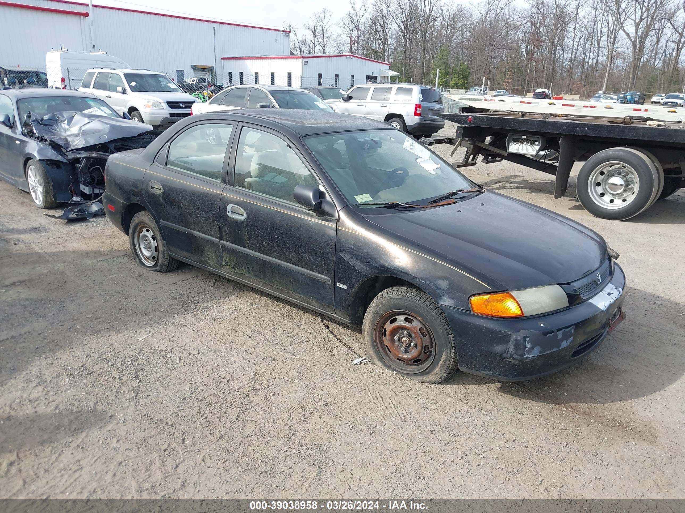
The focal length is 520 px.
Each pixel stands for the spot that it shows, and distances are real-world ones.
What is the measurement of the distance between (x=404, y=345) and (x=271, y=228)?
4.33 feet

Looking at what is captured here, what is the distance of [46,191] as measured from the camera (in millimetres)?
7289

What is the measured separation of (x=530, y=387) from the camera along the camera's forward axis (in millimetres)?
3465

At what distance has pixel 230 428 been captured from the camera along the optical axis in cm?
298

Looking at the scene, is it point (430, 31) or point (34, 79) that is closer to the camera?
point (34, 79)

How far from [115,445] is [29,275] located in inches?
124

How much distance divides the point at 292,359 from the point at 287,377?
0.23 meters

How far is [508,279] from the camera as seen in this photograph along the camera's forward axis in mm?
3059

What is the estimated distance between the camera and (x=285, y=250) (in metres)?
3.89

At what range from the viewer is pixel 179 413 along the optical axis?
3.09 meters

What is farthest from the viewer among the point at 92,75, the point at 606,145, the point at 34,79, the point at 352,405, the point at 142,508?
the point at 34,79

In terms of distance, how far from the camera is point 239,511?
242 centimetres

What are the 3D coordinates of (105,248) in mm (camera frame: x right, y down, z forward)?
(-2766, -98, 6102)

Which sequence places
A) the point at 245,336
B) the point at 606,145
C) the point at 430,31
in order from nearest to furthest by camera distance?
the point at 245,336
the point at 606,145
the point at 430,31

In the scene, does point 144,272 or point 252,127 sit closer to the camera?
point 252,127

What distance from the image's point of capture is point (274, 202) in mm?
3941

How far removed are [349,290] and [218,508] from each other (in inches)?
63.5

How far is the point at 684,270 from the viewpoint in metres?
5.72

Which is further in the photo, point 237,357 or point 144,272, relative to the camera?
point 144,272

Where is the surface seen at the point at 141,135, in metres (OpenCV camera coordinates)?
(-3.02, -1.82, 7.86)

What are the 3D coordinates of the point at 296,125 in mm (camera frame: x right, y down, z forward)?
(-361, -1028, 4117)

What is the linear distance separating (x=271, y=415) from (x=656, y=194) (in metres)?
6.74

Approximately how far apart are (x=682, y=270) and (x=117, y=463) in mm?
5811
